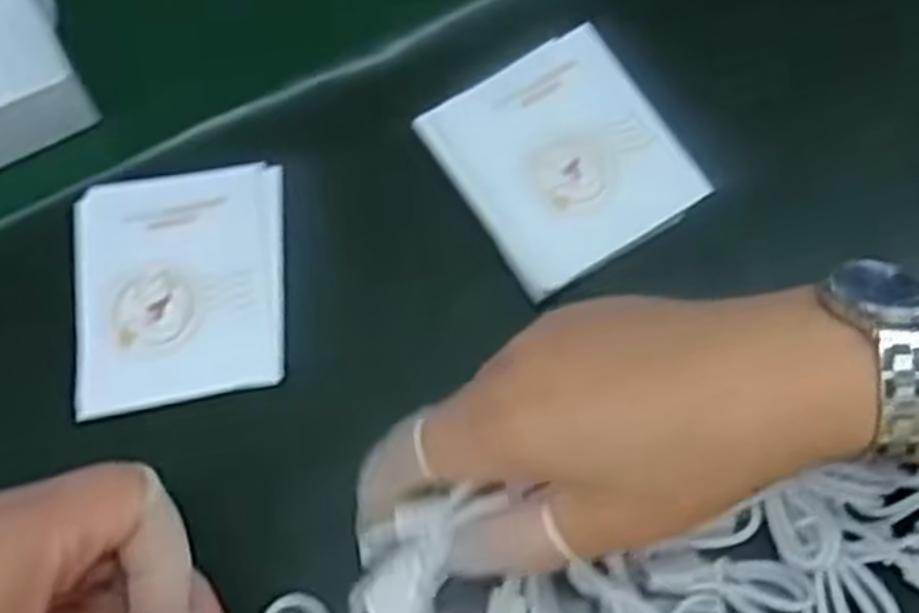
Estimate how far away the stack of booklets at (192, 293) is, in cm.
40.5
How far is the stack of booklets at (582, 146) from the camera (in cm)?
41.9
